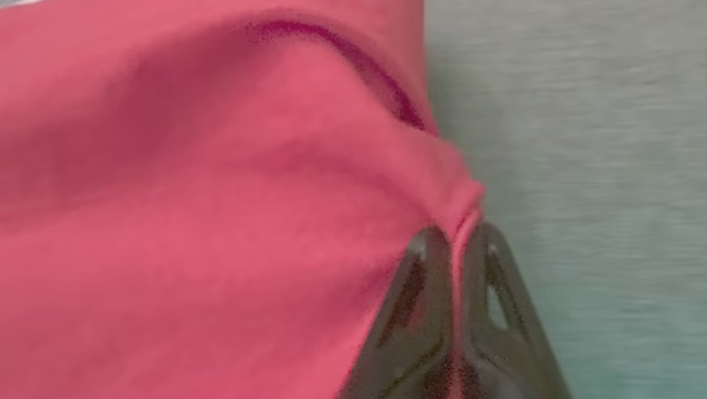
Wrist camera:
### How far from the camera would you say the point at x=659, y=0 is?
6.3 inches

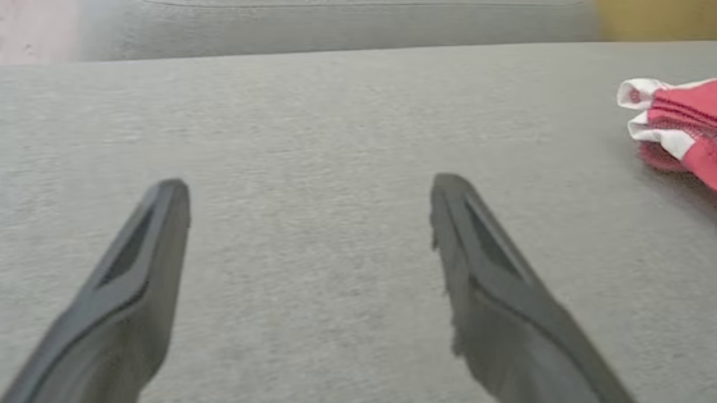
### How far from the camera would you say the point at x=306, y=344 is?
8.2 inches

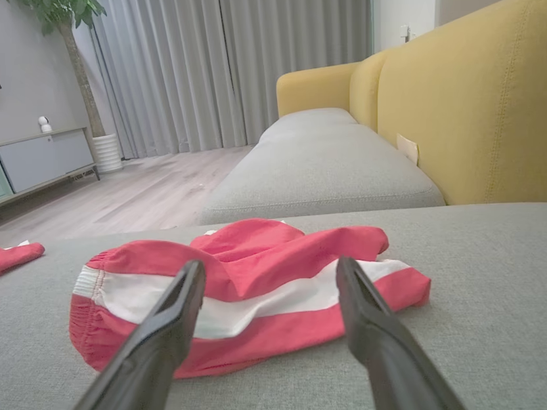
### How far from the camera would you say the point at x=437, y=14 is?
66.3 inches

